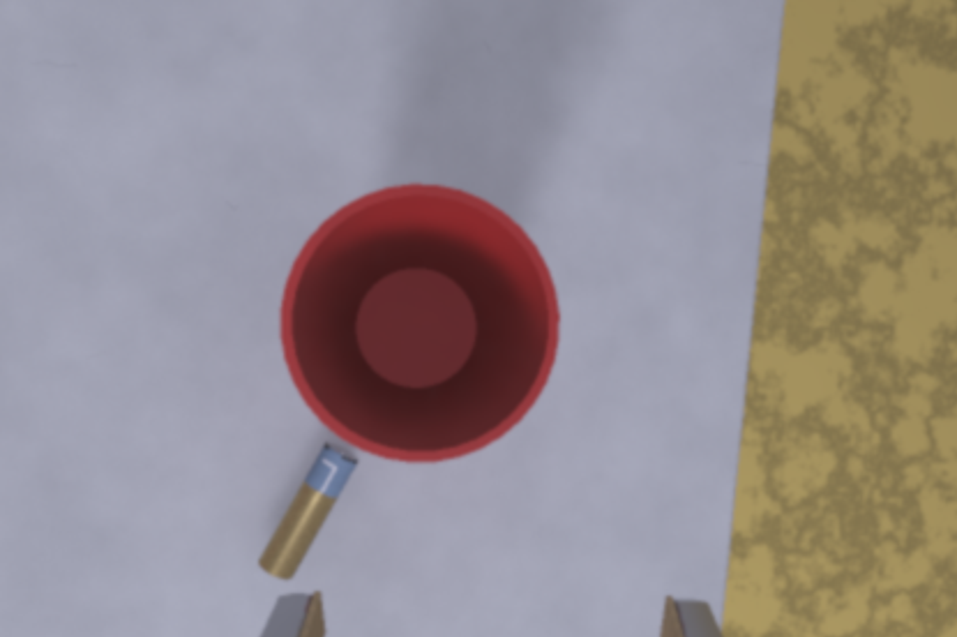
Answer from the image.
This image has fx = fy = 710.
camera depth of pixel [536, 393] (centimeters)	19
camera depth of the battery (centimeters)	26
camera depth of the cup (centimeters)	27
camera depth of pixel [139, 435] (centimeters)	26
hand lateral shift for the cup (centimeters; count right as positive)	-3
